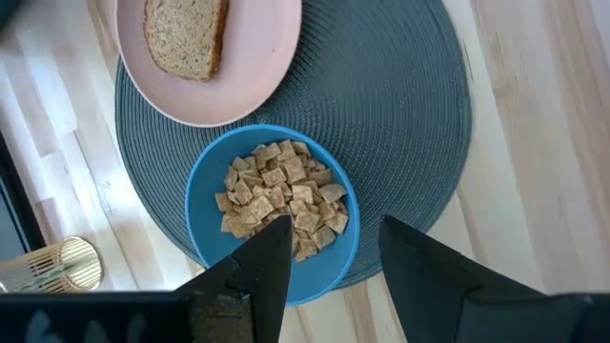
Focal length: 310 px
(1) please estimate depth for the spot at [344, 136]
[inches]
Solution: 11.3 in, roughly.
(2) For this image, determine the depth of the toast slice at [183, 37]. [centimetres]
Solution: About 29.3 cm.
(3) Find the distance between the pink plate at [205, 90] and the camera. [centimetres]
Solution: That's 31.1 cm.
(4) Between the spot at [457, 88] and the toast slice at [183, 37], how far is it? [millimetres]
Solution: Around 253 mm, point to point.
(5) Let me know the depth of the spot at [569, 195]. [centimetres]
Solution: It's roughly 24.5 cm from the lens.
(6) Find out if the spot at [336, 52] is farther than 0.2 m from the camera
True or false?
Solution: true
